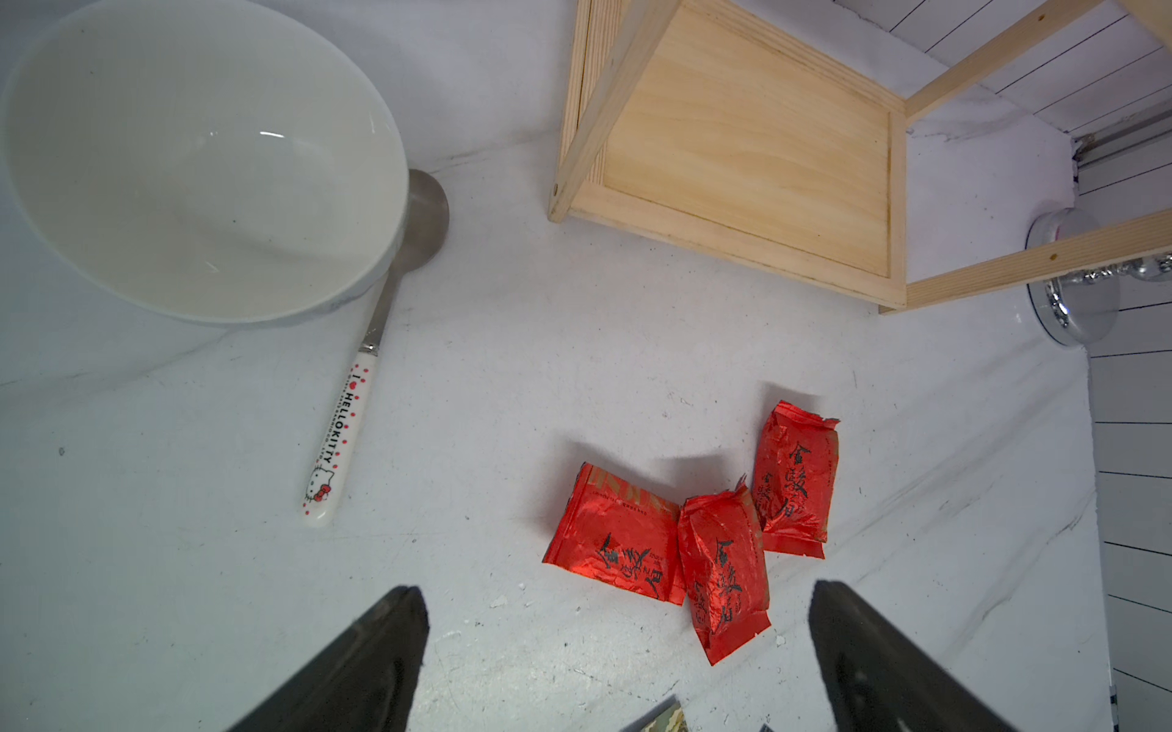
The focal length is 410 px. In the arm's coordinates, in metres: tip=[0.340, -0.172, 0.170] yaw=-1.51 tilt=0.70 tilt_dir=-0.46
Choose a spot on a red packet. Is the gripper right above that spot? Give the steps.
Red packet: at (612, 542)
Where the gripper would land: (500, 491)
Error right in the picture ≈ 0.059 m
Error up in the picture ≈ -0.027 m
Picture right, in the arm's axes = (cos(yaw), sin(yaw)) = (cos(-1.51), sin(-1.51)) = (0.061, -0.998)
Picture up, in the arm's axes = (-sin(yaw), cos(yaw)) = (0.998, 0.061)
Move = error right · picture right + error up · picture up = 0.059 · (0.061, -0.998) + (-0.027) · (0.998, 0.061) = (-0.023, -0.061) m
New position = tip + move = (0.340, -0.172) + (-0.023, -0.061) = (0.317, -0.233) m
Length of the move = √((-0.023)² + (-0.061)²) = 0.065 m
Lined up (within 0.02 m)? 0.065 ≥ 0.02, so no
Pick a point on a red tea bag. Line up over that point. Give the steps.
Red tea bag: at (722, 552)
Where the gripper would land: (500, 491)
Error right in the picture ≈ 0.125 m
Error up in the picture ≈ -0.036 m
Picture right, in the arm's axes = (cos(yaw), sin(yaw)) = (cos(-1.51), sin(-1.51)) = (0.061, -0.998)
Picture up, in the arm's axes = (-sin(yaw), cos(yaw)) = (0.998, 0.061)
Move = error right · picture right + error up · picture up = 0.125 · (0.061, -0.998) + (-0.036) · (0.998, 0.061) = (-0.028, -0.127) m
New position = tip + move = (0.340, -0.172) + (-0.028, -0.127) = (0.312, -0.299) m
Length of the move = √((-0.028)² + (-0.127)²) = 0.130 m
Lined up to begin with (within 0.02 m)? 0.130 ≥ 0.02, so no
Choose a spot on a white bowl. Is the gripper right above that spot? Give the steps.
White bowl: at (201, 146)
Where the gripper would land: (500, 491)
Error right in the picture ≈ -0.140 m
Error up in the picture ≈ 0.153 m
Picture right, in the arm's axes = (cos(yaw), sin(yaw)) = (cos(-1.51), sin(-1.51)) = (0.061, -0.998)
Picture up, in the arm's axes = (-sin(yaw), cos(yaw)) = (0.998, 0.061)
Move = error right · picture right + error up · picture up = -0.140 · (0.061, -0.998) + 0.153 · (0.998, 0.061) = (0.144, 0.149) m
New position = tip + move = (0.340, -0.172) + (0.144, 0.149) = (0.484, -0.023) m
Length of the move = √(0.144² + 0.149²) = 0.207 m
Lined up (within 0.02 m)? 0.207 ≥ 0.02, so no
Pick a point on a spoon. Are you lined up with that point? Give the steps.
Spoon: at (425, 232)
Where the gripper would land: (500, 491)
Error right in the picture ≈ -0.046 m
Error up in the picture ≈ 0.132 m
Picture right, in the arm's axes = (cos(yaw), sin(yaw)) = (cos(-1.51), sin(-1.51)) = (0.061, -0.998)
Picture up, in the arm's axes = (-sin(yaw), cos(yaw)) = (0.998, 0.061)
Move = error right · picture right + error up · picture up = -0.046 · (0.061, -0.998) + 0.132 · (0.998, 0.061) = (0.129, 0.054) m
New position = tip + move = (0.340, -0.172) + (0.129, 0.054) = (0.469, -0.118) m
Length of the move = √(0.129² + 0.054²) = 0.140 m
Lined up (within 0.02 m)? 0.140 ≥ 0.02, so no
